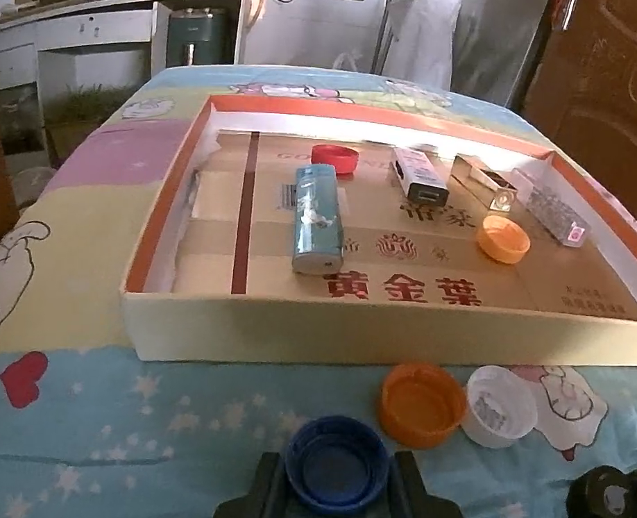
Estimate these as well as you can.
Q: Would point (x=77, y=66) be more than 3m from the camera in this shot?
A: no
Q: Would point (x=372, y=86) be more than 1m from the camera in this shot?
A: no
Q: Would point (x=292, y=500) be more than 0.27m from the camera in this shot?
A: no
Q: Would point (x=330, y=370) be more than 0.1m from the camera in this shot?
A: yes
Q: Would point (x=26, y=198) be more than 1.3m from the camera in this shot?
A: no
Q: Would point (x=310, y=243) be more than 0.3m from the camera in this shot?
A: no
